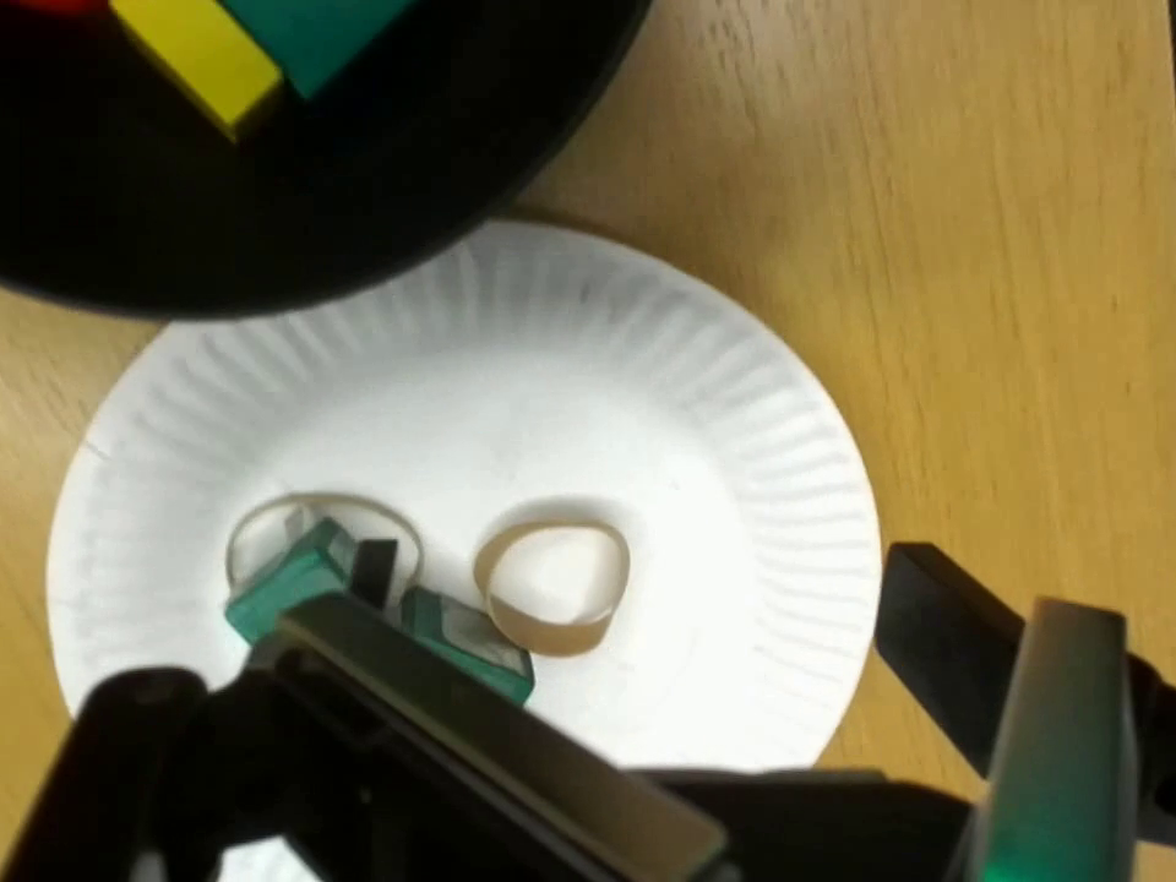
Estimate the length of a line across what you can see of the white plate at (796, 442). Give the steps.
True size ≈ 21.9 cm
Edge pixels: (77, 449), (877, 521)
Size in the image = √((877 - 77)² + (521 - 449)²) = 803 px
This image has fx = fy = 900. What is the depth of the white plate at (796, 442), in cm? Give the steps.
Depth = focal length × true size / size in the image = 900 × 21.9 / 803 = 24.5 cm
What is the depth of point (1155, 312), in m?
0.24
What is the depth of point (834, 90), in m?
0.22
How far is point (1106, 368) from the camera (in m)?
0.25
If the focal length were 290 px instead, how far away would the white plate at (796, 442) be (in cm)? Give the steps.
Depth = focal length × true size / size in the image = 290 × 21.9 / 803 = 7.9 cm
